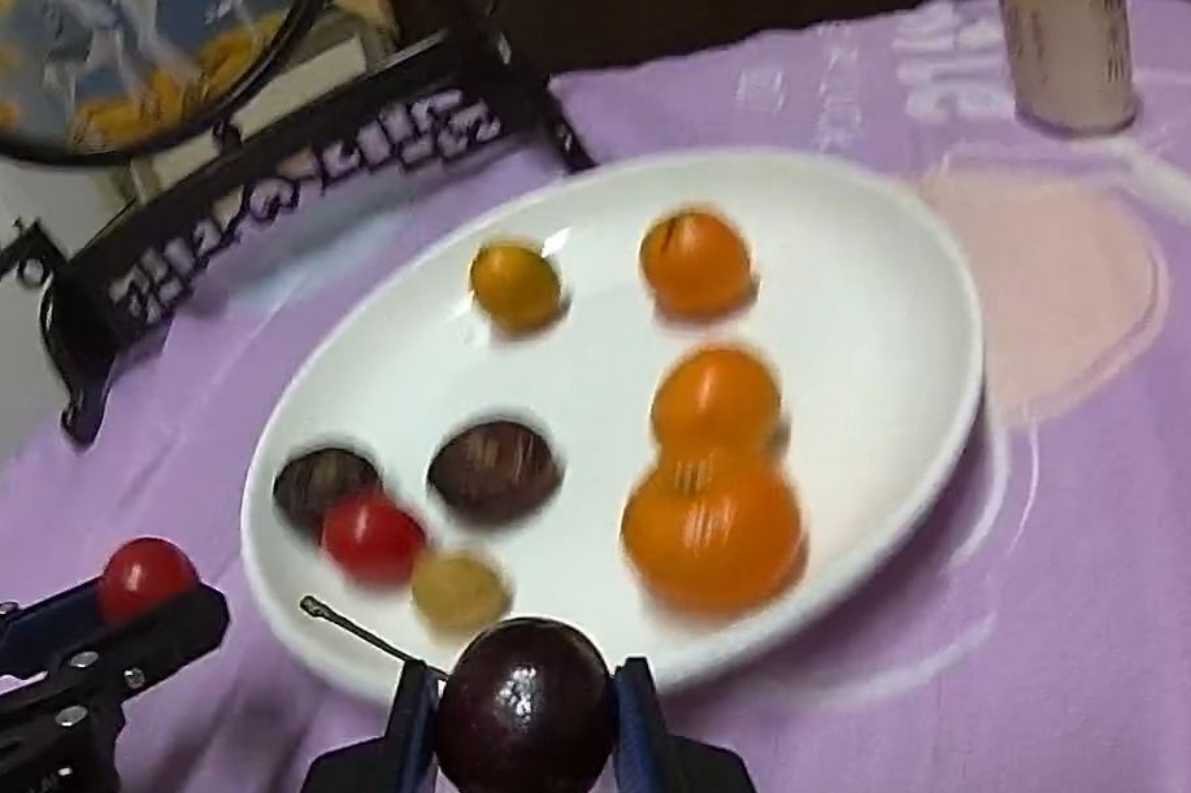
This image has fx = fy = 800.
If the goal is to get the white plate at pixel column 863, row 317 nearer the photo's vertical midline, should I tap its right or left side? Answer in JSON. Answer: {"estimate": "right"}
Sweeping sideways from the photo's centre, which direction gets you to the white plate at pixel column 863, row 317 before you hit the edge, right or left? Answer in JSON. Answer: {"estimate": "right"}
